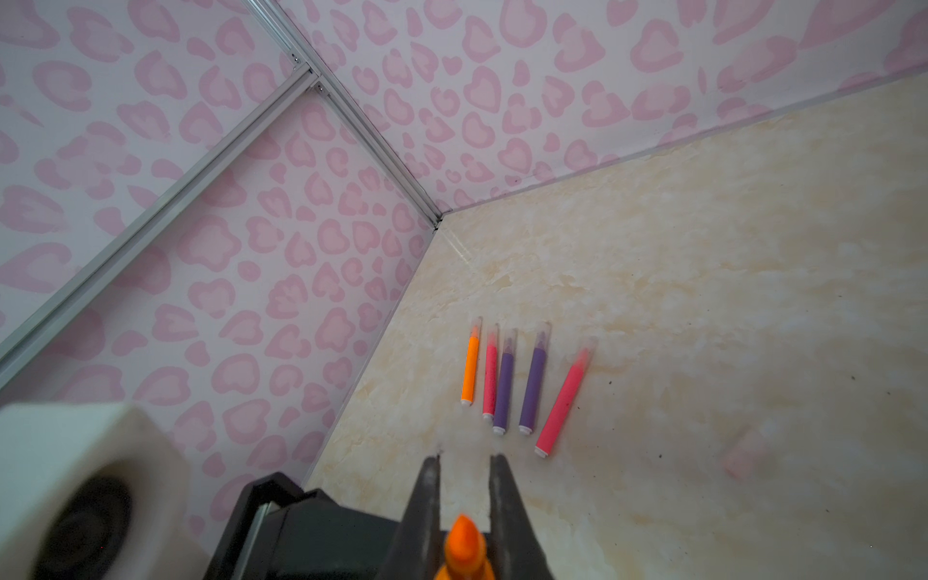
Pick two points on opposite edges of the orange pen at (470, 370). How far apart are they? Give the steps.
True span ≈ 13.4 cm
Edges: (466, 405), (476, 318)
Span in pixels = √((476 − 466)² + (405 − 318)²) = 88 px
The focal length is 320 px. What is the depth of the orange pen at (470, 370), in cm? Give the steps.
Depth = focal length × true span / span in pixels = 320 × 13.4 / 88 = 48.7 cm
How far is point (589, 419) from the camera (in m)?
0.340
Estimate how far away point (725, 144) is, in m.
0.436
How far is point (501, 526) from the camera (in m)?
0.067
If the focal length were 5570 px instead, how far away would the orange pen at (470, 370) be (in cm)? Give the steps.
Depth = focal length × true span / span in pixels = 5570 × 13.4 / 88 = 848.2 cm
